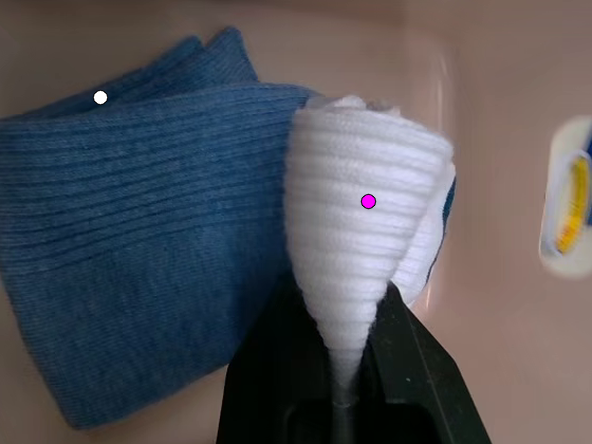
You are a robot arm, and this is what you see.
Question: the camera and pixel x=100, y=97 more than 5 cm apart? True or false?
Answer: True

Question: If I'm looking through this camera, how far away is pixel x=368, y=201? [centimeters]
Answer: Around 6.1 cm

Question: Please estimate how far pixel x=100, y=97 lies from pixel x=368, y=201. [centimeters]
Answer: Around 8.1 cm

